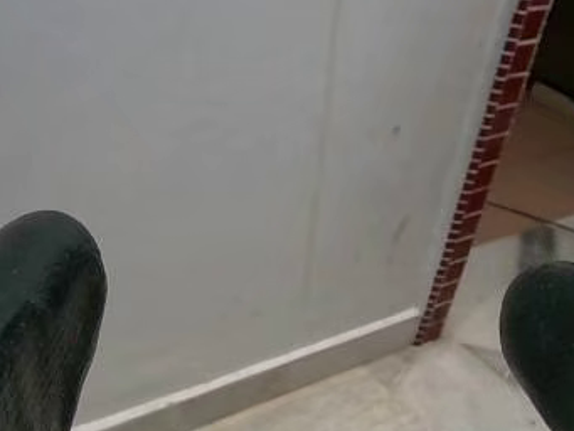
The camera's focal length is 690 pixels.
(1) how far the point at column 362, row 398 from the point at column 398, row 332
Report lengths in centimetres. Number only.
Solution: 14.3
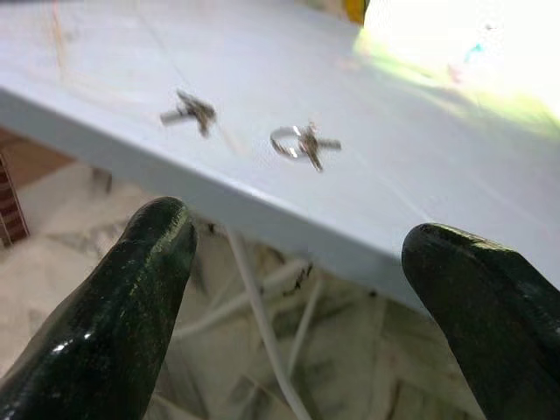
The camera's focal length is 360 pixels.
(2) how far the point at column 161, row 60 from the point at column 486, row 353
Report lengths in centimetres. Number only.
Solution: 41.2
